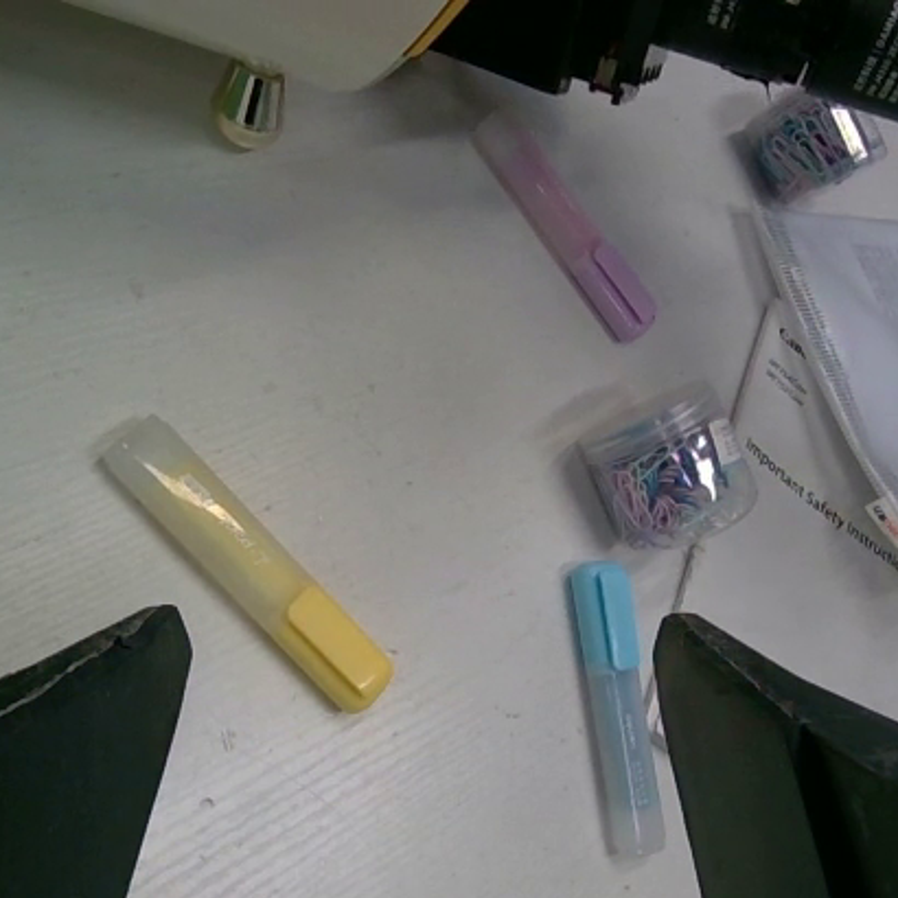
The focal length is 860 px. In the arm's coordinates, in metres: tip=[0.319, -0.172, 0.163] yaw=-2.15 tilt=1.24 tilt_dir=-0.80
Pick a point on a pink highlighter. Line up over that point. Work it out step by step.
Pink highlighter: at (588, 257)
Going straight down, the gripper lands at: (185, 702)
Error right in the picture ~ 0.156 m
Error up in the picture ~ 0.204 m
Picture right, in the arm's axes = (cos(yaw), sin(yaw)) = (cos(-2.15), sin(-2.15)) = (-0.547, -0.837)
Picture up, in the arm's axes = (-sin(yaw), cos(yaw)) = (0.837, -0.547)
Move = error right * picture right + error up * picture up = 0.156 * (-0.547, -0.837) + 0.204 * (0.837, -0.547) = (0.085, -0.242) m
Target = tip + move = (0.319, -0.172) + (0.085, -0.242) = (0.404, -0.414) m
Distance to move = sqrt(0.085**2 + (-0.242)**2) = 0.256 m
Already lined up (within 0.02 m)? 0.256 >= 0.02, so no
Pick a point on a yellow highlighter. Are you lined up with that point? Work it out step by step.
Yellow highlighter: at (154, 465)
Going straight down, the gripper lands at: (185, 702)
Error right in the picture ~ -0.019 m
Error up in the picture ~ 0.071 m
Picture right, in the arm's axes = (cos(yaw), sin(yaw)) = (cos(-2.15), sin(-2.15)) = (-0.547, -0.837)
Picture up, in the arm's axes = (-sin(yaw), cos(yaw)) = (0.837, -0.547)
Move = error right * picture right + error up * picture up = -0.019 * (-0.547, -0.837) + 0.071 * (0.837, -0.547) = (0.070, -0.023) m
Target = tip + move = (0.319, -0.172) + (0.070, -0.023) = (0.389, -0.195) m
Distance to move = sqrt(0.070**2 + (-0.023)**2) = 0.074 m
Lined up (within 0.02 m)? 0.074 >= 0.02, so no
